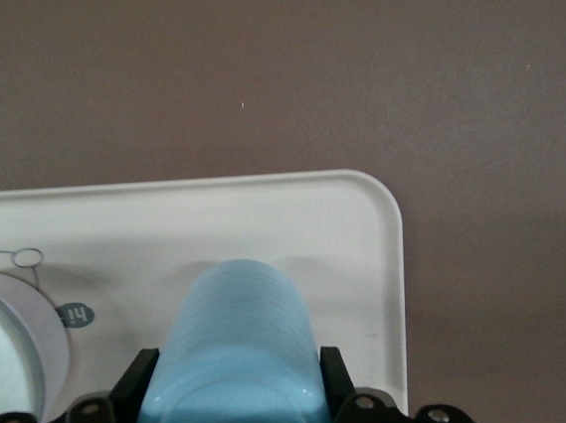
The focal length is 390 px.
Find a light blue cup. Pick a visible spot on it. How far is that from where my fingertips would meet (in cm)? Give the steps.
Where the fingertips would meet: at (240, 364), depth ~ 16.4 cm
Light blue cup: at (236, 385), depth ~ 11.0 cm
Forward = object depth - fingertip depth = 11.0 - 16.4 = -5.4 cm
Right of the fingertips ~ 0.2 cm
Down from the fingertips ~ -1.4 cm
Distance = sqrt(forward**2 + right**2 + down**2) = sqrt((-5.4)**2 + 0.2**2 + (-1.4)**2) = 5.6 cm
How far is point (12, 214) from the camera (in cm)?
23.2
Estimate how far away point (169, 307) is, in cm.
23.7
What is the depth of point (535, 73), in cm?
22.9
